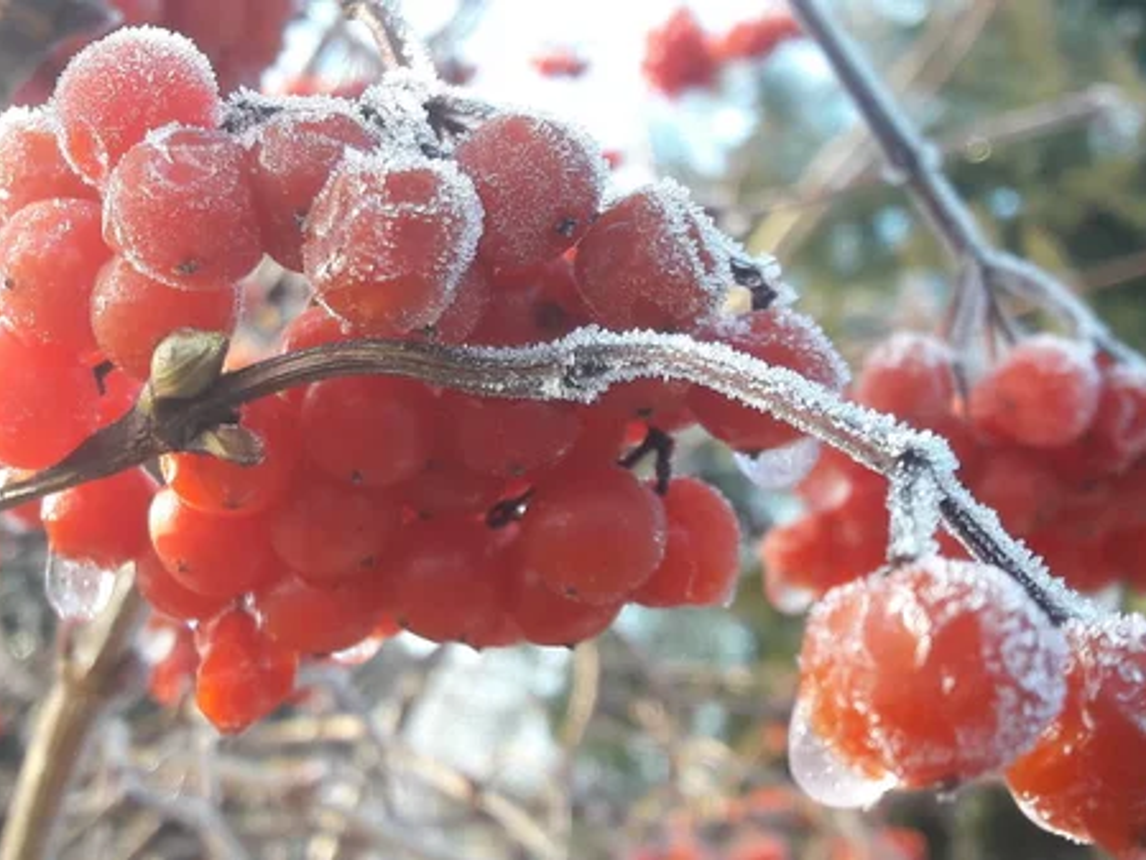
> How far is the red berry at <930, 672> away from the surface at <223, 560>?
around 4.0 centimetres
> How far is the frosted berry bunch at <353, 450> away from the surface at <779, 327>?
around 2.3 centimetres
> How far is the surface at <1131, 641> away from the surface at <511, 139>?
around 3.6 centimetres
